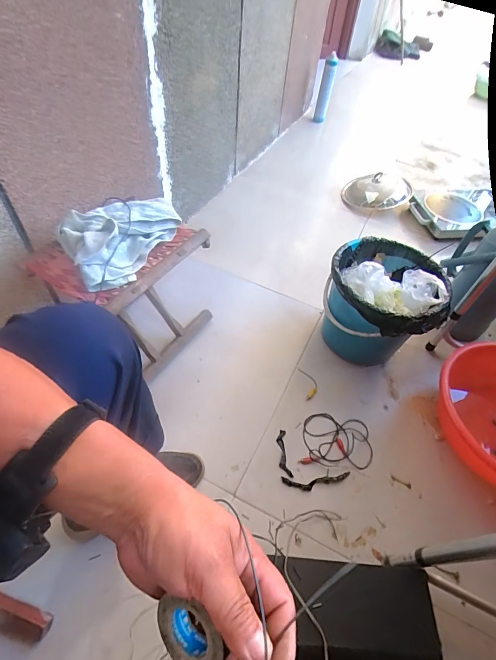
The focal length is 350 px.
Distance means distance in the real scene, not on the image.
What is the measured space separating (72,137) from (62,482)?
0.786 m

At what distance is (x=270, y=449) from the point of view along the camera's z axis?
2.626 ft

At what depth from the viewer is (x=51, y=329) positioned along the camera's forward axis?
33.9 cm

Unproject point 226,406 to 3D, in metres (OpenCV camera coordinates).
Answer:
(-0.053, 0.189, 0.865)

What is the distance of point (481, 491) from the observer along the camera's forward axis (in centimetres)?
76.9

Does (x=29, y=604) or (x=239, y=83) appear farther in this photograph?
(x=239, y=83)

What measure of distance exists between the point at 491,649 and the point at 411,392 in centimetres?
49.1

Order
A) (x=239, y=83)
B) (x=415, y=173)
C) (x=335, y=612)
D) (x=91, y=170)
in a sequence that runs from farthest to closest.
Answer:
(x=415, y=173), (x=239, y=83), (x=91, y=170), (x=335, y=612)

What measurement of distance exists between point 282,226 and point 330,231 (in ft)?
0.714

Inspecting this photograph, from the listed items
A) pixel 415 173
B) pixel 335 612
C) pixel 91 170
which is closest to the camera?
pixel 335 612

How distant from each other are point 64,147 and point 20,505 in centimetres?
76.7

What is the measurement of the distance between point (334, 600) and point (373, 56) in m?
2.522

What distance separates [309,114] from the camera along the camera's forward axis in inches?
66.13

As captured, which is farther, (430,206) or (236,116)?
(430,206)

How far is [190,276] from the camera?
1.103 meters

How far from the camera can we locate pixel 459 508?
747mm

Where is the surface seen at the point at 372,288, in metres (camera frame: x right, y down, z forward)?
(0.288, -0.096, 0.812)

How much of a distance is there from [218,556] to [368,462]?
65.5 centimetres

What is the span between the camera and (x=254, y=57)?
1.034 m

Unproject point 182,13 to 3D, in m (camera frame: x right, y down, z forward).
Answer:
(-0.130, -0.625, 0.693)

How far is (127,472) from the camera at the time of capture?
0.252 m

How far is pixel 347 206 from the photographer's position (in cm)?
139.7

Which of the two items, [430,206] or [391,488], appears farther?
[430,206]
